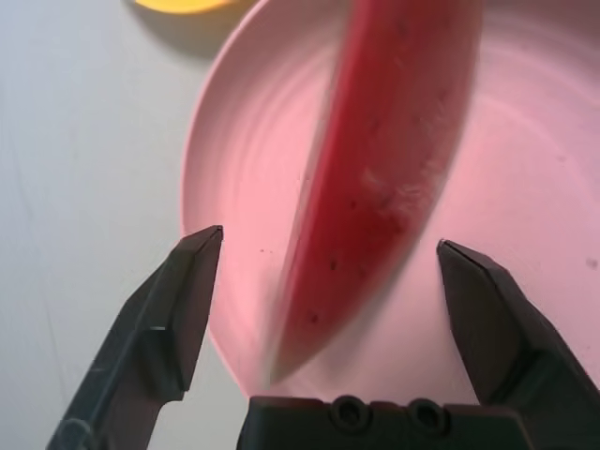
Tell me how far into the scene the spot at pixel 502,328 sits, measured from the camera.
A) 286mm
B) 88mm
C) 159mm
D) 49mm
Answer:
B)
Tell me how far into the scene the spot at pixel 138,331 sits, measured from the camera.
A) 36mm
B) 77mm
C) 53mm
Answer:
B)
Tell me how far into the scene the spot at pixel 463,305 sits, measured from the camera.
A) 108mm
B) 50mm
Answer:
A)
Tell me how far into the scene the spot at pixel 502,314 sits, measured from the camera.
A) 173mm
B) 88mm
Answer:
B)
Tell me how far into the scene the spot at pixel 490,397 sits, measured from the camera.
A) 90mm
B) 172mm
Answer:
A)
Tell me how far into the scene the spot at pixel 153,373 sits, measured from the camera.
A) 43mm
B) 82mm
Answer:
B)
